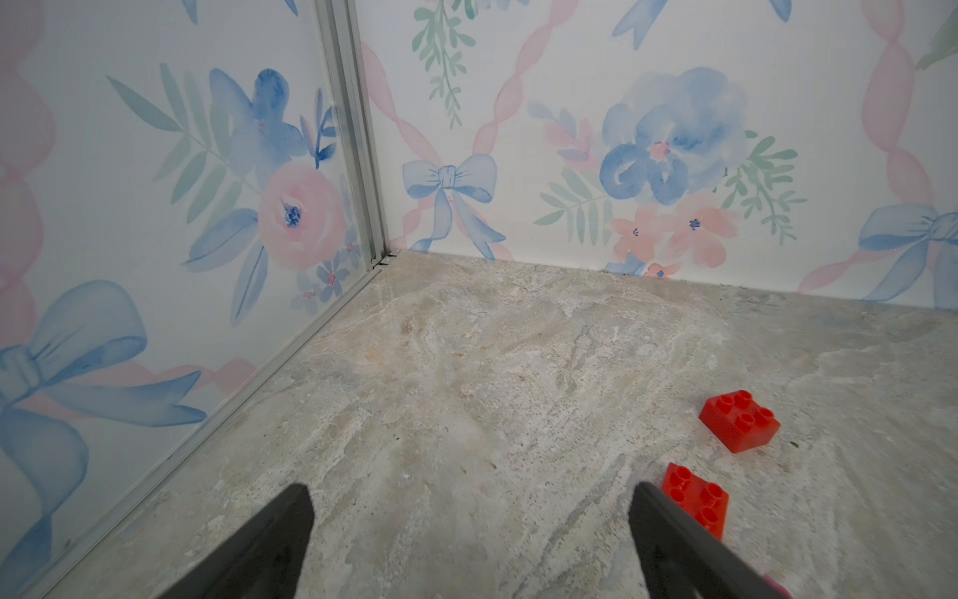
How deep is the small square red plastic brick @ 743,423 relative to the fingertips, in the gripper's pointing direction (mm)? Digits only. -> 105
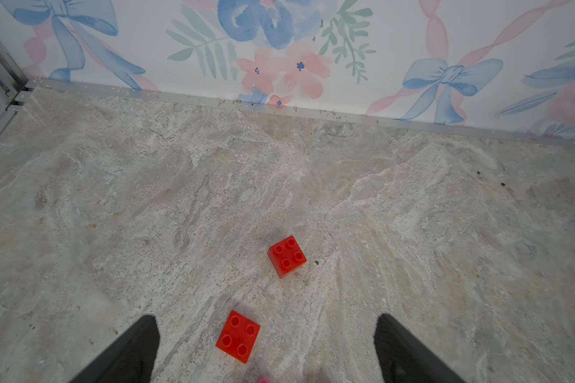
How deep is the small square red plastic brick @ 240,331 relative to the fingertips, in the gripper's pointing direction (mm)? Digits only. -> 83
